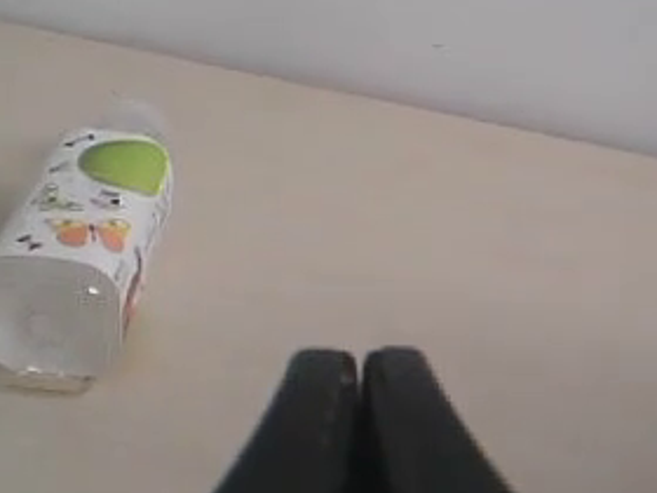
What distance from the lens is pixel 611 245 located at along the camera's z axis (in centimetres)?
64.1

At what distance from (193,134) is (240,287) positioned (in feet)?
0.498

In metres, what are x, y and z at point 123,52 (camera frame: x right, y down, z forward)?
(-0.140, -0.132, 0.783)

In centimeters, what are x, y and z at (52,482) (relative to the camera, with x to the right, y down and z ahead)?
(-10.7, 9.1, 47.0)

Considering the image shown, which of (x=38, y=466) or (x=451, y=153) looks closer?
(x=38, y=466)

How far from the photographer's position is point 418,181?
67.8cm

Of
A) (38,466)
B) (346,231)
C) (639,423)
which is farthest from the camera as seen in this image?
(346,231)

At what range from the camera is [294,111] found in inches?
28.98

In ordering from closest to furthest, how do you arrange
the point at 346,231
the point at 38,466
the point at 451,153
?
the point at 38,466 → the point at 346,231 → the point at 451,153

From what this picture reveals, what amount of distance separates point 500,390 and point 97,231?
19.5cm

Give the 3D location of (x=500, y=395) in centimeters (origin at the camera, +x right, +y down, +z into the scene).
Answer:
(7.8, 6.7, 53.3)

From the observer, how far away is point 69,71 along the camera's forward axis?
755 millimetres

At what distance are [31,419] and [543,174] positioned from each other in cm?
34.3

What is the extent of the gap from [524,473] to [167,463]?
147 millimetres

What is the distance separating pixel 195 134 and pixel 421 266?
0.177 metres

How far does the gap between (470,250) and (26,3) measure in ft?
1.254

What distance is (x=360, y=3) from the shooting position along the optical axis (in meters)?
0.737

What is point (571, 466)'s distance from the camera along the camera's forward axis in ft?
1.643

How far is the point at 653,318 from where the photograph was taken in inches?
23.23

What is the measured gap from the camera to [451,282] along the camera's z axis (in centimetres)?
59.9

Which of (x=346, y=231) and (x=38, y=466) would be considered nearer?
(x=38, y=466)

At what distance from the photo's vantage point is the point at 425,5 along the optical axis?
72.5cm
